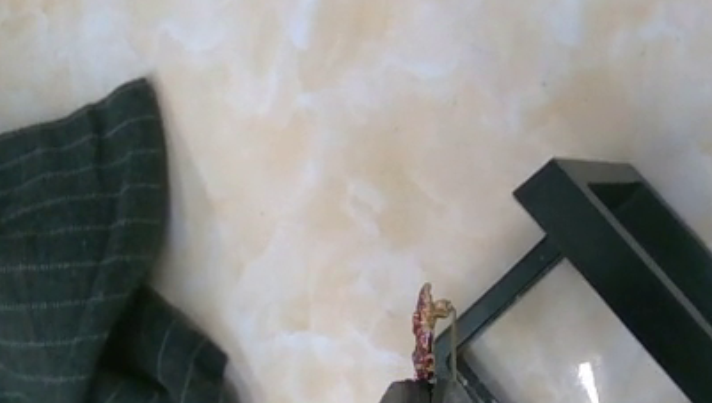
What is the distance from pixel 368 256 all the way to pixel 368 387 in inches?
1.63

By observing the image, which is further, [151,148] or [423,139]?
[151,148]

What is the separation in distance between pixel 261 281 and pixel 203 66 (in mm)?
74

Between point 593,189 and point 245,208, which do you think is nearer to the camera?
point 593,189

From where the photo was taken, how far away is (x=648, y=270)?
0.129 metres

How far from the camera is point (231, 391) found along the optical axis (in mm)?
265

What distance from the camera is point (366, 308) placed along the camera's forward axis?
23.9cm

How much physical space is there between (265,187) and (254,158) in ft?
0.033

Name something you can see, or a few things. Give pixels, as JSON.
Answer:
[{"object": "small reddish brooch", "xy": [421, 327]}]

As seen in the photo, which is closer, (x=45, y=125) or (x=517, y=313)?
(x=517, y=313)

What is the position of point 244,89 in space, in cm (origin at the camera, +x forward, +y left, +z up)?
(26.2, 3.5, 3.6)

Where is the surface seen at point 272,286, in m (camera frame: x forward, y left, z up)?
(0.257, 0.027, -0.028)

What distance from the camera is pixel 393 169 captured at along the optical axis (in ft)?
0.769

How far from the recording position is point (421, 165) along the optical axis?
0.230 m

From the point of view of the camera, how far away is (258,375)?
0.260m

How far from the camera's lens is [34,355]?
0.246 meters

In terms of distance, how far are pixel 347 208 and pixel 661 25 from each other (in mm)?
105

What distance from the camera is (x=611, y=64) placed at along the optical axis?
0.664ft
